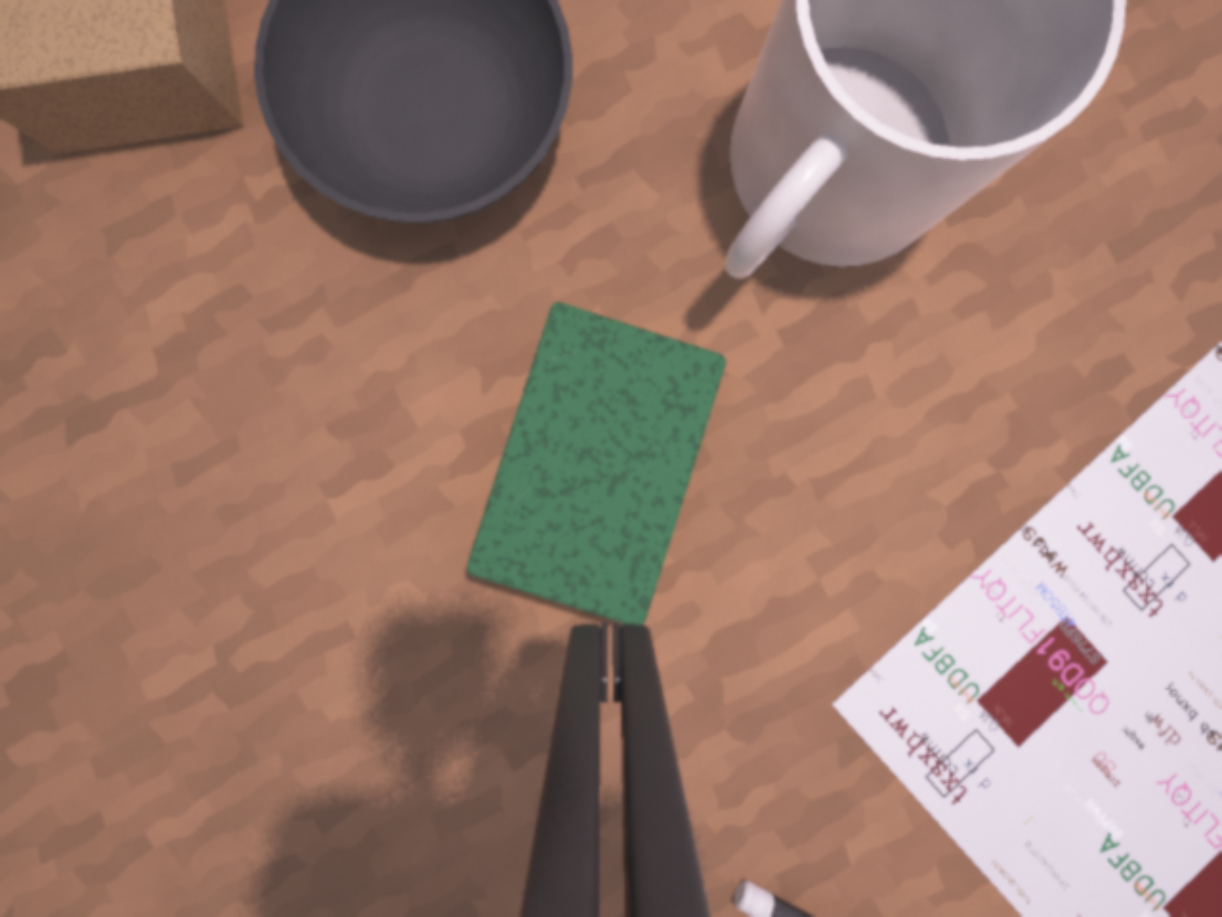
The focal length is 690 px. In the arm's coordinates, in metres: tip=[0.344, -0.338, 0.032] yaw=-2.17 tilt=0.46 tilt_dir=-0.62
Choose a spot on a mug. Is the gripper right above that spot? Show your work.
Mug: at (911, 90)
Spot straight below the gripper: (604, 576)
Offset right in the image ≈ 0.121 m
Offset up in the image ≈ 0.188 m
Image right, in the arm's axes = (cos(yaw), sin(yaw)) = (cos(-2.17), sin(-2.17)) = (-0.564, -0.826)
Image up, in the arm's axes = (-sin(yaw), cos(yaw)) = (0.826, -0.564)
Move = offset right × image right + offset up × image up = 0.121 × (-0.564, -0.826) + 0.188 × (0.826, -0.564) = (0.087, -0.206) m
Target = tip + move = (0.344, -0.338) + (0.087, -0.206) = (0.431, -0.544) m
Distance to move = √(0.087² + (-0.206)²) = 0.224 m
Lined up (within 0.02 m)? 0.224 ≥ 0.02, so no
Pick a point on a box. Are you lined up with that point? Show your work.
Box: at (115, 71)
Spot straight below the gripper: (604, 576)
Offset right in the image ≈ -0.162 m
Offset up in the image ≈ 0.168 m
Image right, in the arm's axes = (cos(yaw), sin(yaw)) = (cos(-2.17), sin(-2.17)) = (-0.564, -0.826)
Image up, in the arm's axes = (-sin(yaw), cos(yaw)) = (0.826, -0.564)
Move = offset right × image right + offset up × image up = -0.162 × (-0.564, -0.826) + 0.168 × (0.826, -0.564) = (0.230, 0.039) m
Target = tip + move = (0.344, -0.338) + (0.230, 0.039) = (0.574, -0.299) m
Distance to move = √(0.230² + 0.039²) = 0.233 m
Lined up (within 0.02 m)? 0.233 ≥ 0.02, so no
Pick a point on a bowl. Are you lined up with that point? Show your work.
Bowl: at (413, 98)
Spot straight below the gripper: (604, 576)
Offset right in the image ≈ -0.074 m
Offset up in the image ≈ 0.182 m
Image right, in the arm's axes = (cos(yaw), sin(yaw)) = (cos(-2.17), sin(-2.17)) = (-0.564, -0.826)
Image up, in the arm's axes = (-sin(yaw), cos(yaw)) = (0.826, -0.564)
Move = offset right × image right + offset up × image up = -0.074 × (-0.564, -0.826) + 0.182 × (0.826, -0.564) = (0.192, -0.042) m
Target = tip + move = (0.344, -0.338) + (0.192, -0.042) = (0.536, -0.380) m
Distance to move = √(0.192² + (-0.042)²) = 0.197 m
Lined up (within 0.02 m)? 0.197 ≥ 0.02, so no
